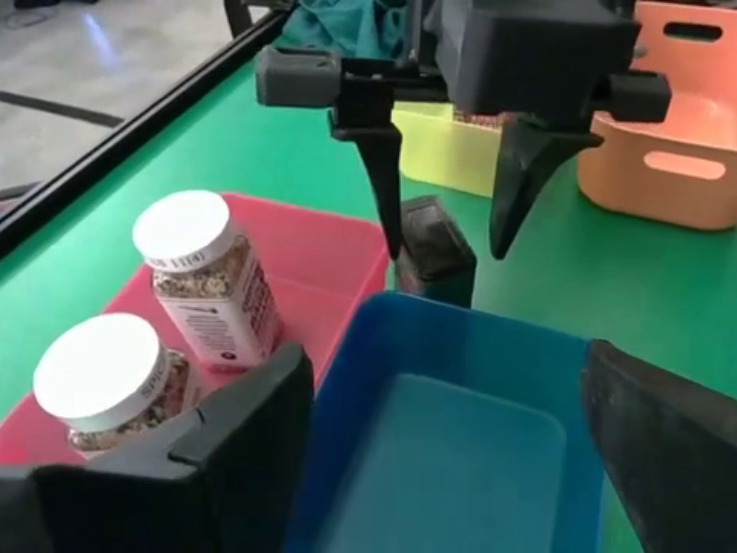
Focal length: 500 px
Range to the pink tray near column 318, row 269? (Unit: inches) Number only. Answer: 12.8
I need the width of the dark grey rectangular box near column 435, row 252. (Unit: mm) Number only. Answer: 36
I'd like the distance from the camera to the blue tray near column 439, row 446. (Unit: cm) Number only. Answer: 26.9
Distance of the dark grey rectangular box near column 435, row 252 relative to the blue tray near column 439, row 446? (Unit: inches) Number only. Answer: 4.1
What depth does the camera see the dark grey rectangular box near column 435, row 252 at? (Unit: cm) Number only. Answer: 24.9
